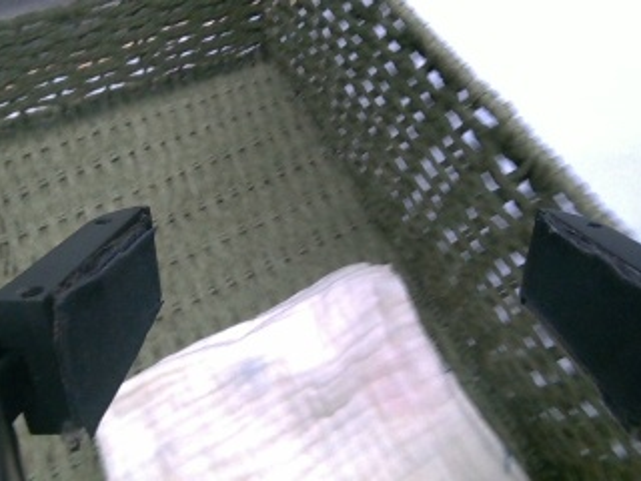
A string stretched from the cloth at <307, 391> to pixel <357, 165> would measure 5.0 inches.
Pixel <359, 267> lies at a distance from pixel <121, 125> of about 7.2 inches.
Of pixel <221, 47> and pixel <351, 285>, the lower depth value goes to pixel <351, 285>.
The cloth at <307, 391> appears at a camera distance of 7.0 inches.
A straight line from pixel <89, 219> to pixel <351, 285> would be 6.1 inches long.
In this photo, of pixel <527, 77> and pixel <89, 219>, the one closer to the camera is pixel <89, 219>.
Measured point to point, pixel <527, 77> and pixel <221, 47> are 8.6 inches apart.
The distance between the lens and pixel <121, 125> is 10.8 inches.
